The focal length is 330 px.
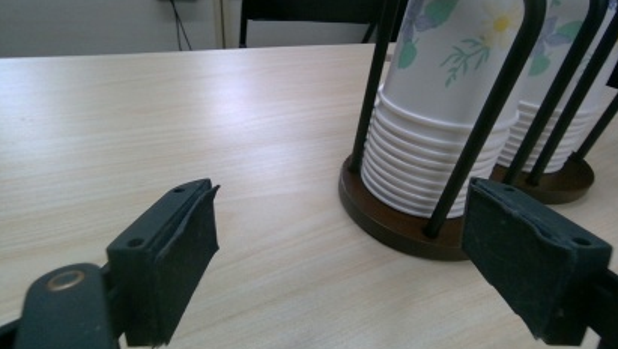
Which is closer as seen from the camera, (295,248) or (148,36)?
(295,248)

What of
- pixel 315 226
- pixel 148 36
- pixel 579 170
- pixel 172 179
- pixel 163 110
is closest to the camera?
pixel 315 226

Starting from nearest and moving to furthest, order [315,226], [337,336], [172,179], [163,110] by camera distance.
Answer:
[337,336], [315,226], [172,179], [163,110]

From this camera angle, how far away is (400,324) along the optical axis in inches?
5.53

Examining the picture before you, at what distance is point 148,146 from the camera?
0.788 feet

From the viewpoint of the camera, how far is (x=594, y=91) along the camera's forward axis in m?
0.20

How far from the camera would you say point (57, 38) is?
3.855 feet

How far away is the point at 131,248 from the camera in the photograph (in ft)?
0.20

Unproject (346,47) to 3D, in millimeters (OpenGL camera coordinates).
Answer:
(61, 207, -532)

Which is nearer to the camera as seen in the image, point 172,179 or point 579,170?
point 172,179

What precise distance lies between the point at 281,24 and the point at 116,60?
1.19 m

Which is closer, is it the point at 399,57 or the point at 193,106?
the point at 399,57

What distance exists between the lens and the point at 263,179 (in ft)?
0.71

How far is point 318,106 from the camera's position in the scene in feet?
1.07

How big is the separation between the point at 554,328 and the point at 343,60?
0.44 meters

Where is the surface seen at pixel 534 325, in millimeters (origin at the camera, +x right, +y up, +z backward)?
(47, -32, -68)

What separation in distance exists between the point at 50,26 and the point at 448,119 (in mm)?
1486

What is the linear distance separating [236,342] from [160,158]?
5.84 inches

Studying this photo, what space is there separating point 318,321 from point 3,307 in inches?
4.94

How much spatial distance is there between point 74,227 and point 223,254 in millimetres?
82

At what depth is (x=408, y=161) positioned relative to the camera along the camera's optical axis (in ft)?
0.55

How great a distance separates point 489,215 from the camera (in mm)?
85

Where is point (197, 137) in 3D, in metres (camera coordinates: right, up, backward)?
(-0.088, 0.029, -0.257)
